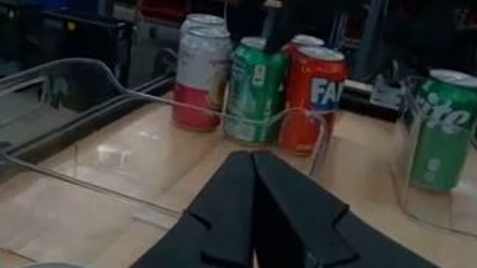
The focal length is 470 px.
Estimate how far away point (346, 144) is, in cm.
61.2
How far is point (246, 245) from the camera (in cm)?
6.6
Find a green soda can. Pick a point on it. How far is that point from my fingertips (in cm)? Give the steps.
Where the fingertips would meet: pixel (247, 175), depth ≈ 11.0 cm
Green soda can: pixel (256, 72), depth ≈ 53.4 cm
Ahead = object depth − fingertip depth = 53.4 − 11.0 = 42.4 cm
Right of the fingertips ≈ 4.9 cm
Down from the fingertips ≈ -4.3 cm
Total distance = √(ahead² + right² + down²) = √(42.4² + 4.9² + (-4.3)²) = 42.9 cm
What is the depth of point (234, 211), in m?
0.07
